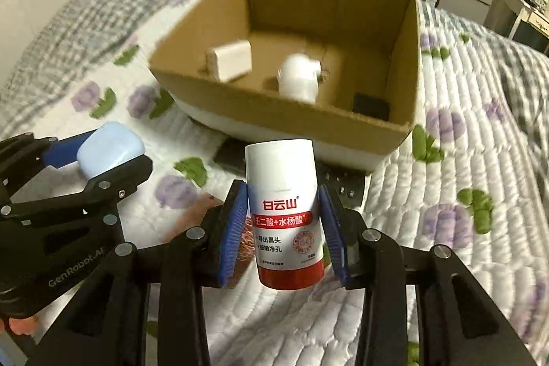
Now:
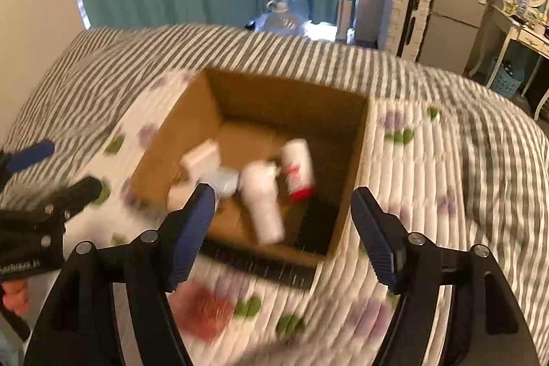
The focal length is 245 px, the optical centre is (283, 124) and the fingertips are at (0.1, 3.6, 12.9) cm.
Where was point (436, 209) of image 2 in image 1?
[485, 115]
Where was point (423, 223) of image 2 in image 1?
[477, 127]
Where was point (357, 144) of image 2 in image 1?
[405, 37]
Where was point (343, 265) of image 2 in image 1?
[396, 175]
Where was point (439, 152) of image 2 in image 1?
[477, 68]
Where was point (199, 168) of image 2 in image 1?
[228, 65]
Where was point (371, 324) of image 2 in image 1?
[452, 229]
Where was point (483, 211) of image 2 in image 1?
[529, 121]
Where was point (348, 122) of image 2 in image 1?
[392, 22]
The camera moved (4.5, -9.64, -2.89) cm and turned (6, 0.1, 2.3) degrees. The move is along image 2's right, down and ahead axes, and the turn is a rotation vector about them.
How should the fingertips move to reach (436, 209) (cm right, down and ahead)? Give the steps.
Same point in image 1: (485, 115)
Lens distortion: too large to triangulate
Estimated depth ≈ 22.8 cm
Right of the camera ≈ 17.5 cm
Down from the camera ≈ 9.8 cm
Offset = (right, down, depth) − fingertips = (17.5, 9.8, 22.8) − (0.1, 3.6, 12.9) = (17.4, 6.2, 9.9) cm
Between the fingers? no
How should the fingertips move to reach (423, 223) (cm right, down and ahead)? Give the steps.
Same point in image 1: (477, 127)
Lens distortion: too large to triangulate
Estimated depth ≈ 22.3 cm
Right of the camera ≈ 15.5 cm
Down from the camera ≈ 11.0 cm
Offset = (right, down, depth) − fingertips = (15.5, 11.0, 22.3) − (0.1, 3.6, 12.9) = (15.4, 7.4, 9.4) cm
Between the fingers? no
